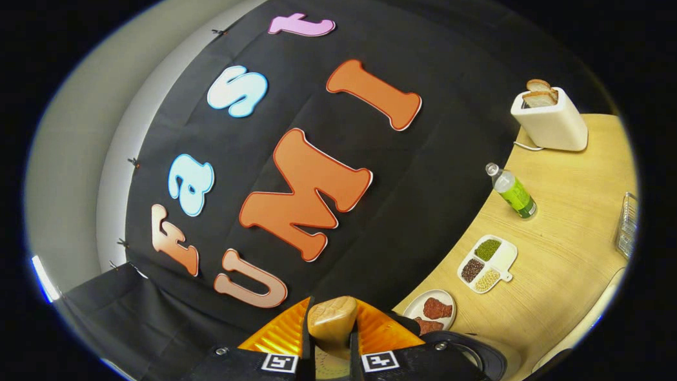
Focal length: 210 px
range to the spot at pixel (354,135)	23.4 in
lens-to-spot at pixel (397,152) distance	23.6 in
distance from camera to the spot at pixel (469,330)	12.0 in
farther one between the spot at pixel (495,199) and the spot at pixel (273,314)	the spot at pixel (273,314)
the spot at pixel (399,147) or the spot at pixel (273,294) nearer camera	the spot at pixel (399,147)
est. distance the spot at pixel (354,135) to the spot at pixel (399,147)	5.6 in
